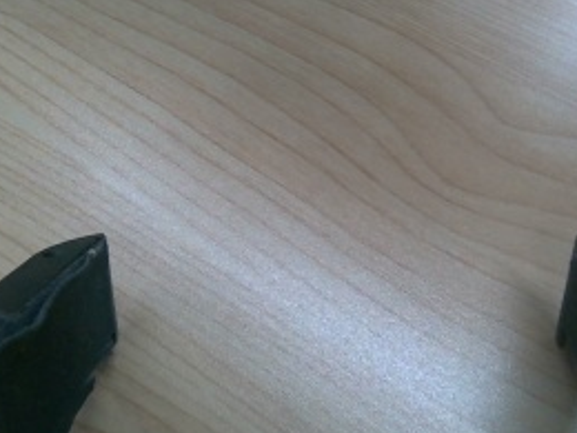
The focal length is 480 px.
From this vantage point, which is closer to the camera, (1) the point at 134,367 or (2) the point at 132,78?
(1) the point at 134,367

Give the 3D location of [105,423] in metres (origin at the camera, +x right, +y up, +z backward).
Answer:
(-0.034, -0.039, -0.090)

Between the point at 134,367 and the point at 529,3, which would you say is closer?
the point at 134,367

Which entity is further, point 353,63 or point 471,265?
point 353,63

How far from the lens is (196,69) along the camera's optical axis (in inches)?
5.19

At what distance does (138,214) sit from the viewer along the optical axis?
0.365 feet

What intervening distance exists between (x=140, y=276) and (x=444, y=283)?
65 mm

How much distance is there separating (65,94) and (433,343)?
110 millimetres

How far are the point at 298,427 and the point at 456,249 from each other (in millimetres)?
51

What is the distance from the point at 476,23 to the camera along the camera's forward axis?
0.140 meters

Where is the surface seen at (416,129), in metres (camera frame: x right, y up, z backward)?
(0.032, 0.022, -0.122)

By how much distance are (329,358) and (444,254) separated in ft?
0.114

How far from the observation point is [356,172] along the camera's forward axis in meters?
0.116

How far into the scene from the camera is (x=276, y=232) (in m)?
0.109

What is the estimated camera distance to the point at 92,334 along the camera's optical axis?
0.077 meters

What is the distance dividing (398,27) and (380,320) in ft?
0.285

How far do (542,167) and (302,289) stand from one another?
0.066 meters

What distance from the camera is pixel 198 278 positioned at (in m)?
0.104

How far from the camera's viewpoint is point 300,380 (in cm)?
9.4

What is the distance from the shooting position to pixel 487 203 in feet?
0.367

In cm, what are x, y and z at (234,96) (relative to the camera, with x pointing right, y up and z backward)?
(-1.4, 3.1, -12.7)
